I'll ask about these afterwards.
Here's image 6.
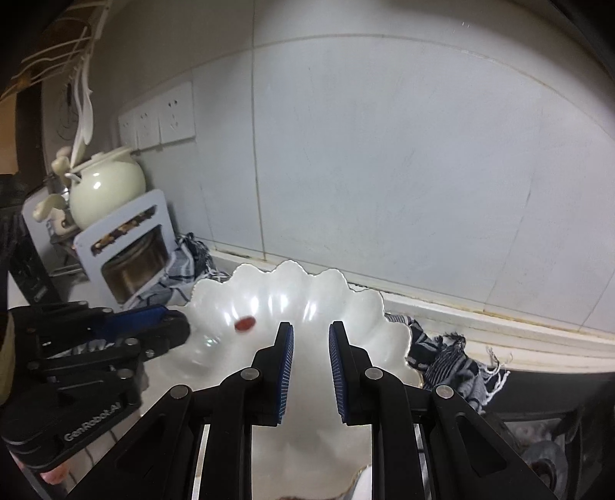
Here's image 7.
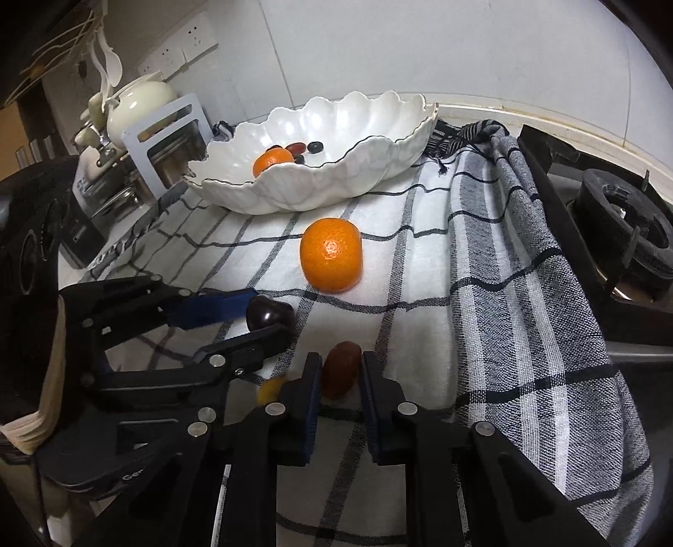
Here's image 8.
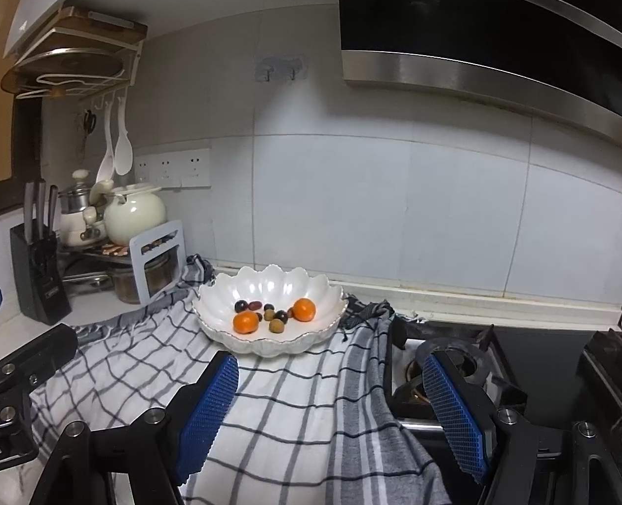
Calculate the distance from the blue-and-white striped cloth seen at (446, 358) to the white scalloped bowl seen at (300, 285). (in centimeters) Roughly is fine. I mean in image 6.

I'd say 21cm.

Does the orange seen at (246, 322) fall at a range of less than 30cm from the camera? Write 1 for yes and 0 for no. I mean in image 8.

0

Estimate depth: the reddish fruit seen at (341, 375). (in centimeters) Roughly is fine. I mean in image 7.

Roughly 12cm from the viewpoint.

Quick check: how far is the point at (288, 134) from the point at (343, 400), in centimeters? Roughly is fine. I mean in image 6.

27cm or so.

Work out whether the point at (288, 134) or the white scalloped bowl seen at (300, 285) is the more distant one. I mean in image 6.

That's the white scalloped bowl seen at (300, 285).

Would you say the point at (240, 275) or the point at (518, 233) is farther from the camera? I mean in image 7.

The point at (240, 275) is more distant.

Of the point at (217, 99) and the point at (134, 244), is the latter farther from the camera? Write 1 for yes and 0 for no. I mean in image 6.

1

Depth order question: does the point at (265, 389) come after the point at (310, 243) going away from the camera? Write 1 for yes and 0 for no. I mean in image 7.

0

